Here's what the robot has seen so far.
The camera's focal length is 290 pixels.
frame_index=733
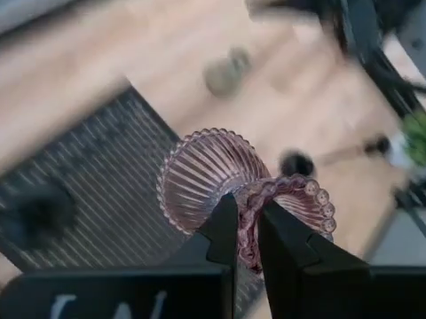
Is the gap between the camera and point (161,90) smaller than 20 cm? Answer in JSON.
{"value": false}
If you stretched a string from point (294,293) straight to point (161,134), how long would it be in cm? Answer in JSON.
{"value_cm": 31.5}
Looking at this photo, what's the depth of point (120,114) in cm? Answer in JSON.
{"value_cm": 34.7}
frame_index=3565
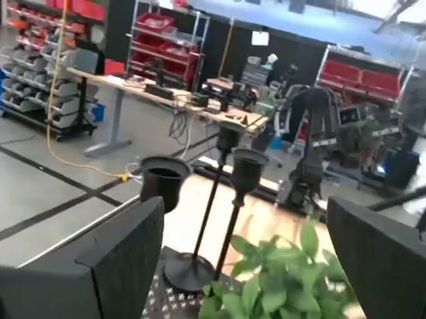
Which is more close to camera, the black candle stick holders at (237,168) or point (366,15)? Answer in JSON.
{"value": "black candle stick holders at (237,168)"}
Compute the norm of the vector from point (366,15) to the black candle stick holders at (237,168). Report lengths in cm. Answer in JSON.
{"value_cm": 494.6}
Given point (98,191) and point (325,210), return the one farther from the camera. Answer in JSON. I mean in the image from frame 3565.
{"value": "point (98,191)"}
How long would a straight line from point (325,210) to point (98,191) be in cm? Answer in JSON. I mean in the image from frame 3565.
{"value_cm": 196.7}
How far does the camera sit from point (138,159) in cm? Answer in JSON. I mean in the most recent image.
{"value_cm": 319.2}
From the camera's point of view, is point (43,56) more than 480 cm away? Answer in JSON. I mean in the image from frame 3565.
{"value": false}
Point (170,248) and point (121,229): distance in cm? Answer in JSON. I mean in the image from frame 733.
{"value_cm": 6.0}
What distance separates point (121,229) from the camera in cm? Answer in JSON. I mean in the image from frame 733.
{"value_cm": 32.4}
